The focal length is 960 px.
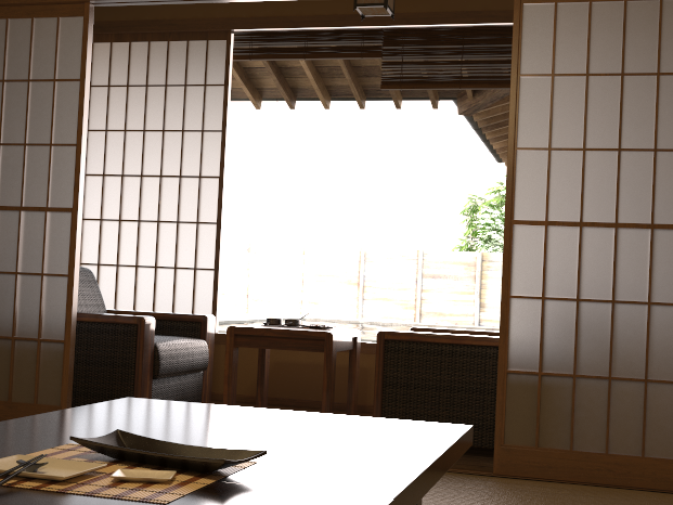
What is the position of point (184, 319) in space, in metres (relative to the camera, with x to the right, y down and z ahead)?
(-0.84, 0.37, 5.32)

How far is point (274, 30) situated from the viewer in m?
5.94

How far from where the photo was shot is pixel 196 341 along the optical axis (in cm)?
513

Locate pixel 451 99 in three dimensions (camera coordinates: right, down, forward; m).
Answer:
(0.89, -1.18, 7.41)

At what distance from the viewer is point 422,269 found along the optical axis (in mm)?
11748

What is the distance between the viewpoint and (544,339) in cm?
641

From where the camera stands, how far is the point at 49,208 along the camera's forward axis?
437 cm

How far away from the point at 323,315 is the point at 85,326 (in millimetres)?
7494

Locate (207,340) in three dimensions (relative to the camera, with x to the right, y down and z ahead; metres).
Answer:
(-0.71, 0.49, 5.30)

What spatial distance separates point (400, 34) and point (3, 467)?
455 cm

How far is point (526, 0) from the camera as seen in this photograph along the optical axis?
3846 mm

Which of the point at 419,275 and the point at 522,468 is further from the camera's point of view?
the point at 419,275

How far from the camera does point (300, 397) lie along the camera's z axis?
18.8ft

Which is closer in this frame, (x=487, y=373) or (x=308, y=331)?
(x=487, y=373)

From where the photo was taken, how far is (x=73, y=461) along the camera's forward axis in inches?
65.4

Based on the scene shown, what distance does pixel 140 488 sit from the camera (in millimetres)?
1532

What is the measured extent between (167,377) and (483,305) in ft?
23.6

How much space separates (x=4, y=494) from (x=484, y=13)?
4648mm

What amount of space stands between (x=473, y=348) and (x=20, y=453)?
2632 millimetres

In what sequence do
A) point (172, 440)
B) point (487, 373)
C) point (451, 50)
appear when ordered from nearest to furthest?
point (172, 440)
point (487, 373)
point (451, 50)

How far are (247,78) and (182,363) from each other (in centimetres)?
318

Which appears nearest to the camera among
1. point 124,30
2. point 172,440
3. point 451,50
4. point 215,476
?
point 215,476

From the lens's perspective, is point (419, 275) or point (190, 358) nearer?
point (190, 358)
